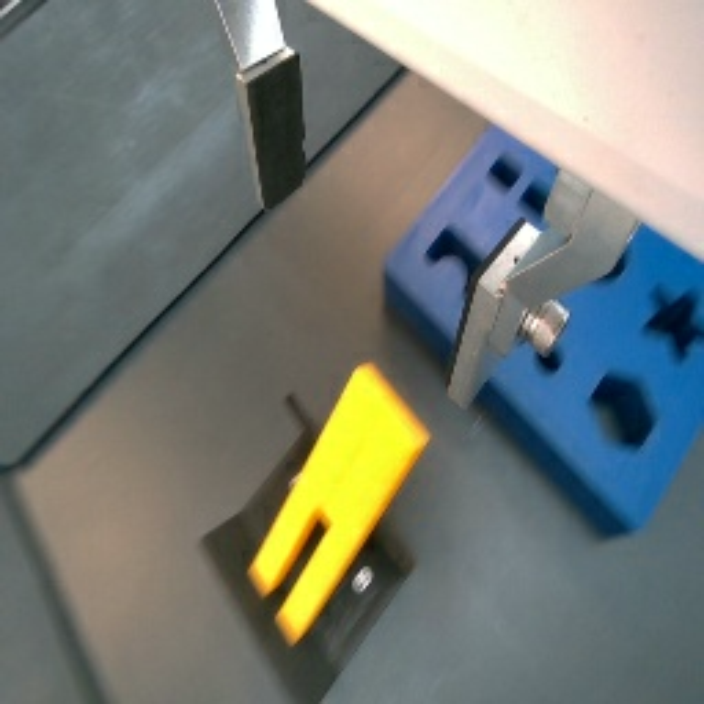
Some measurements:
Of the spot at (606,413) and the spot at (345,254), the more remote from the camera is the spot at (345,254).
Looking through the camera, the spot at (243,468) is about 36.6 centimeters away.
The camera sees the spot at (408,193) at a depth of 42.7 centimeters.
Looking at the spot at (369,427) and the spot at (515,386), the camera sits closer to the spot at (369,427).
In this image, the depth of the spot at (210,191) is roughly 41.1 centimeters.
